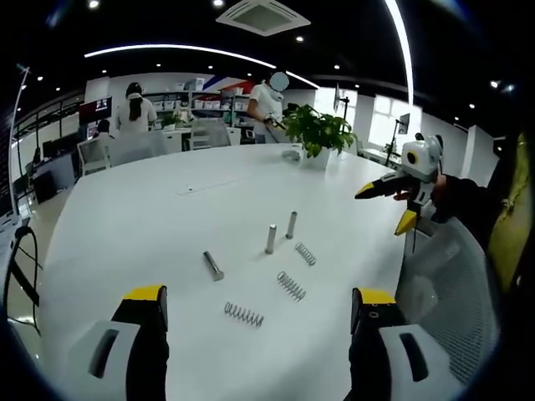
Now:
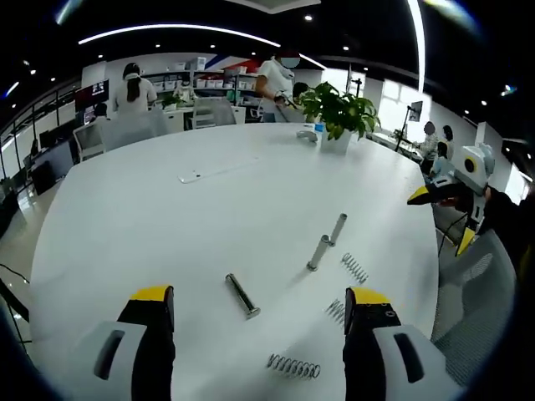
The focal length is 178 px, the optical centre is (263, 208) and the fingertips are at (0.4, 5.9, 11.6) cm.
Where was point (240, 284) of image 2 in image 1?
[213, 259]
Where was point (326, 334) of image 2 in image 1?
[274, 296]
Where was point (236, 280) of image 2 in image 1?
[210, 256]
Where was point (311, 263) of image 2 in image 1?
[267, 249]
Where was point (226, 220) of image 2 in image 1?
[210, 220]
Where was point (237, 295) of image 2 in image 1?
[210, 266]
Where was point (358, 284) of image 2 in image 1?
[308, 267]
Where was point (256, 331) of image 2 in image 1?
[220, 288]
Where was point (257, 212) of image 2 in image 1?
[235, 215]
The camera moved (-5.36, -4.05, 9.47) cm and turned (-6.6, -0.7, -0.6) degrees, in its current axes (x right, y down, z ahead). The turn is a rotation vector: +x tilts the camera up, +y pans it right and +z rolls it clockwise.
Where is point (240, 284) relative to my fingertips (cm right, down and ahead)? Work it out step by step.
Same point in image 1: (213, 259)
Lens distortion: small
With the camera's turn undone = (213, 259) rotated by (6.6, 0.7, 0.6) degrees = (216, 237)
Disparity in y = 237 - 284 = -47 px
Pixels from centre = 237 - 208 = 29 px
Depth = (focal length * move down - pixels from centre * move ahead) / disparity = (178 * (-4.05) - 29 * 9.47) / (-47) = (-720.9 - 274.63) / (-47) = -995.53 / (-47) = 21.2 cm
Right of the camera ≈ -2.9 cm
Down from the camera ≈ 9.9 cm
From the fingertips = (right, down, depth) - fingertips = (-2.9, 9.9, 21.2) - (0.4, 5.9, 11.6) = (-3.3, 4.0, 9.6) cm
If I closed now, would that point be between the fingertips? no
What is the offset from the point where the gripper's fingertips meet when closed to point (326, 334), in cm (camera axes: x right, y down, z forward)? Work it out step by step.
Same point in image 1: (274, 296)
Lens distortion: too large to triangulate
Depth ≈ 15.4 cm
Right of the camera ≈ 7.2 cm
Down from the camera ≈ 14.3 cm
From the fingertips = (right, down, depth) - fingertips = (7.2, 14.3, 15.4) - (0.4, 5.9, 11.6) = (6.8, 8.4, 3.8) cm
If I closed now, would that point be between the fingertips? no
